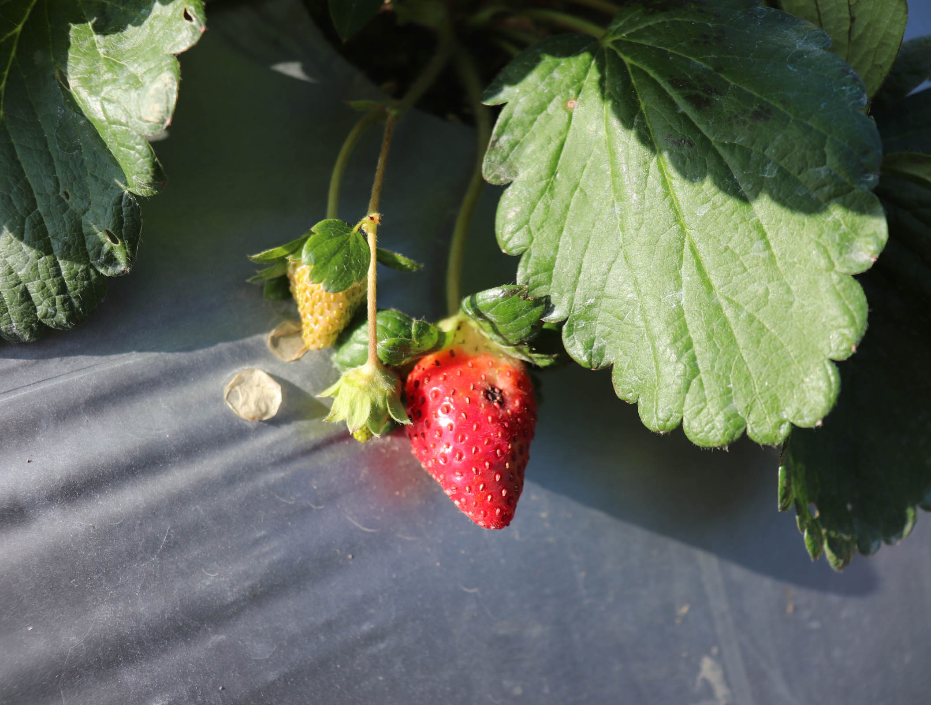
- 3D dist the green calyx located at (367, 398) to the small green strawberry located at (321, 306) (inches): 0.8
- 3D dist the green sepal located at (390, 339) to the hairy stem located at (474, 183) (inches): 1.8
- the green sepal located at (390, 339) measured length (inches): 0.9
- the small green strawberry located at (321, 306) width, estimated (inches): 0.6
- gripper opening for the ripe red strawberry located at (473, 425) (inches): 1.0
- estimated width of the hairy stem located at (474, 183) (inches): 0.1
